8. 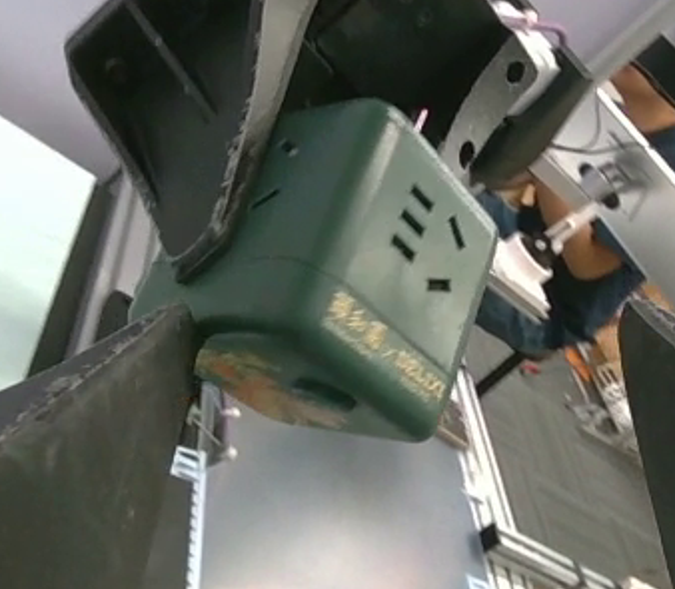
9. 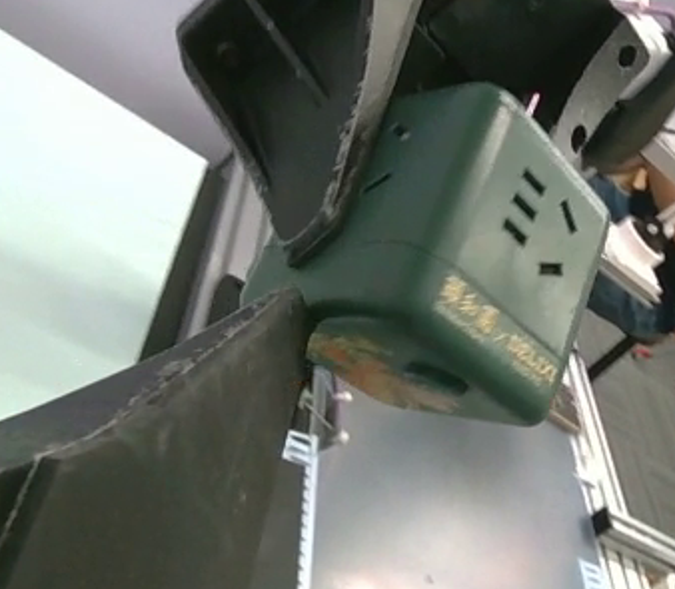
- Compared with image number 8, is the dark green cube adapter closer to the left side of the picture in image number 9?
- No
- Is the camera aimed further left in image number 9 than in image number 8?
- Yes
